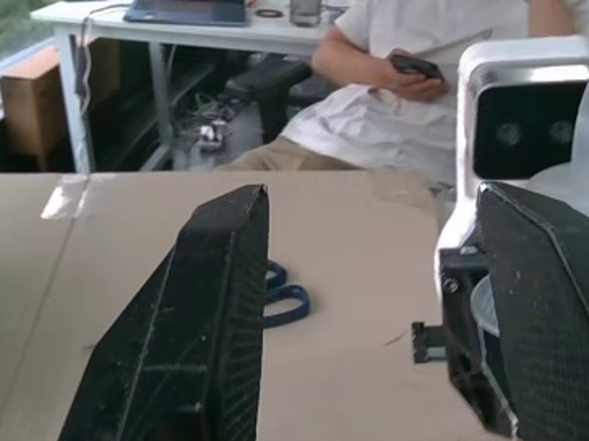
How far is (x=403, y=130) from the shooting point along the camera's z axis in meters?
1.169

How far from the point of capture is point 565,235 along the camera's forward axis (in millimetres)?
75

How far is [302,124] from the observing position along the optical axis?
1.259m

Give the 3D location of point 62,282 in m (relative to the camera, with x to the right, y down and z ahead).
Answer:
(-0.178, 0.048, 0.508)

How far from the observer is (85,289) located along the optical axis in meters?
0.505

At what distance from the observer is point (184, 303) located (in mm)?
70

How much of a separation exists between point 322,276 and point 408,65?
72.8 centimetres

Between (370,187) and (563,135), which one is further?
(370,187)

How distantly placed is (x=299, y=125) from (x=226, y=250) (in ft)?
3.953

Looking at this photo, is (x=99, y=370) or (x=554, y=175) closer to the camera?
(x=99, y=370)

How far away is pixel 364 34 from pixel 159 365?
136.2 centimetres

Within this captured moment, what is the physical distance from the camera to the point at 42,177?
25.37 inches

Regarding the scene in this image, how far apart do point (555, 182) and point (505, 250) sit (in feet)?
0.370

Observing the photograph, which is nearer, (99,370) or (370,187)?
(99,370)

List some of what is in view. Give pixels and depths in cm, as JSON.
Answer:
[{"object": "seated person", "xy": [445, 23], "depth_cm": 119.6}]

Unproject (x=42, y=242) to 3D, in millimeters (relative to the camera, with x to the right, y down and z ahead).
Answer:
(-211, 18, 553)

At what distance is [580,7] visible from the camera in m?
1.014

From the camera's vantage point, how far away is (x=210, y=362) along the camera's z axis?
6.4 centimetres
